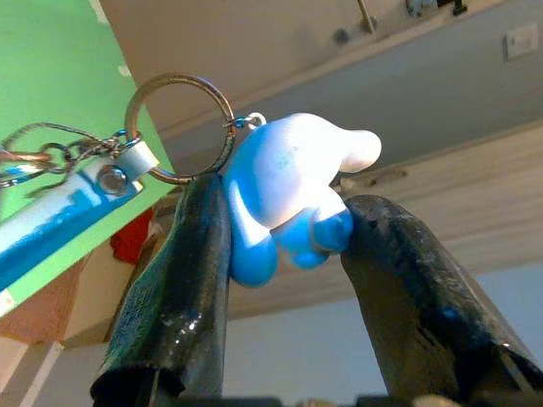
Kindly provide the distance between the figurine at (284, 189) and point (44, 390). Measure in inches. Answer unknown if you can't see it.
approx. 40.5 inches
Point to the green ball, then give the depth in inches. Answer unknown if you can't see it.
unknown
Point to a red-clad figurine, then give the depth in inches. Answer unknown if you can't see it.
unknown
